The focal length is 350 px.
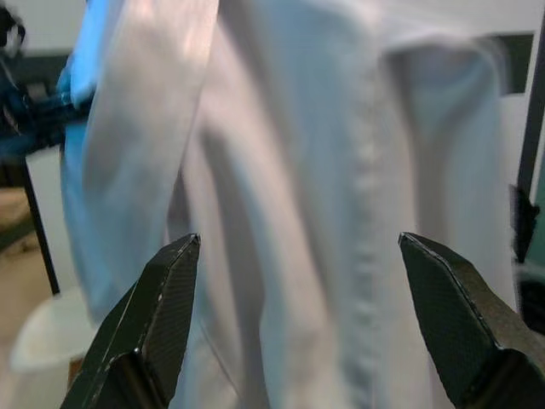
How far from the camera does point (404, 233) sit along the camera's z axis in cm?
10.8

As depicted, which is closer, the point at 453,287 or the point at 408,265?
the point at 453,287

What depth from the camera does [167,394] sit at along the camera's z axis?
7.6cm

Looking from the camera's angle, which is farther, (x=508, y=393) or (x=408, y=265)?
(x=408, y=265)

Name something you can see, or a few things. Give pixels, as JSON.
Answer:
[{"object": "shirt", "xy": [341, 170]}]

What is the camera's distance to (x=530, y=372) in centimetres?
6.3

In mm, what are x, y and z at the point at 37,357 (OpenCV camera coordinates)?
(-580, 398, 844)

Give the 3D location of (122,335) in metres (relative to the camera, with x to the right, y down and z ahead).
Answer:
(-0.031, 0.029, 0.071)

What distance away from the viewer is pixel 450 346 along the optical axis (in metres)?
0.081

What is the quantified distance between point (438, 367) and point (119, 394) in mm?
76

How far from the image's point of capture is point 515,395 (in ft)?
0.219

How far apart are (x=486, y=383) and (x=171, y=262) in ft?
0.245

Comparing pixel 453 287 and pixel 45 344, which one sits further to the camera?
pixel 45 344

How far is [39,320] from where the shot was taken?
0.889 meters

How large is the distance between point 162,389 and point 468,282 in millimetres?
72

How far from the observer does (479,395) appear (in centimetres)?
7.2

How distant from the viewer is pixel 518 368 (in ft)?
0.212
